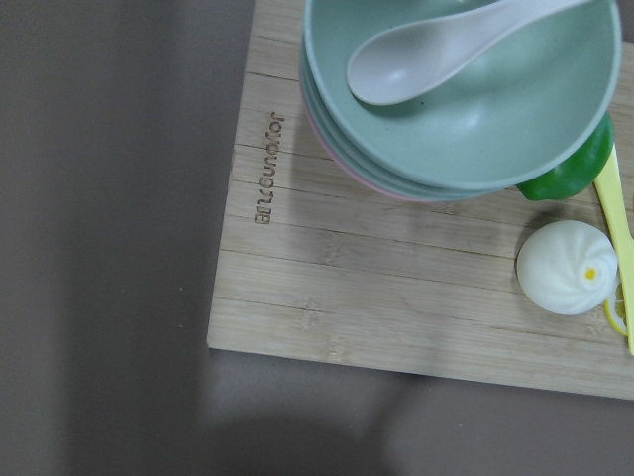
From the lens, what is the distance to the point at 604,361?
316mm

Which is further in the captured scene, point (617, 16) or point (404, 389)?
point (404, 389)

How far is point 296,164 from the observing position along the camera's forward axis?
0.957 feet

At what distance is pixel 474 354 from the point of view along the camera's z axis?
309mm

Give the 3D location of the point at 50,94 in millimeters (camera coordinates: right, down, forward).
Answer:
(-173, -91, 295)

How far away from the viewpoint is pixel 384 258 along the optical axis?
0.300m

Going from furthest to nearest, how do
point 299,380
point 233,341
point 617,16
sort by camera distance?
point 299,380 → point 233,341 → point 617,16

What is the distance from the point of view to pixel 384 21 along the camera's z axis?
233mm

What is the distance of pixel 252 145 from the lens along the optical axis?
0.949 ft

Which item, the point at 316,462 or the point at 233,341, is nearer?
the point at 233,341

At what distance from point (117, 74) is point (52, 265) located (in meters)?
0.132

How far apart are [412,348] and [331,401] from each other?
69mm

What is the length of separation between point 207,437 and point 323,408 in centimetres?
8.2

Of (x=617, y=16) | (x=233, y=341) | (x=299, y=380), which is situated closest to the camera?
(x=617, y=16)

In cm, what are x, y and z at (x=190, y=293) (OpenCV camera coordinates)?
(-8.6, 3.8, 30.9)

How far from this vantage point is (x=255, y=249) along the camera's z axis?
11.55 inches

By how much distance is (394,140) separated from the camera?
0.755 ft

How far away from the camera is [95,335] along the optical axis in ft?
1.004

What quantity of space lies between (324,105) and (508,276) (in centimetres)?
19.1

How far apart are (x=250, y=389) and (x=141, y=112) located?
0.654 feet

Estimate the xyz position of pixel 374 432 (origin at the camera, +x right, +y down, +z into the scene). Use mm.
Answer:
(40, 139, 324)

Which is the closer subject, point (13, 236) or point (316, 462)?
point (13, 236)

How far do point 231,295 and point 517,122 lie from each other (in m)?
0.193
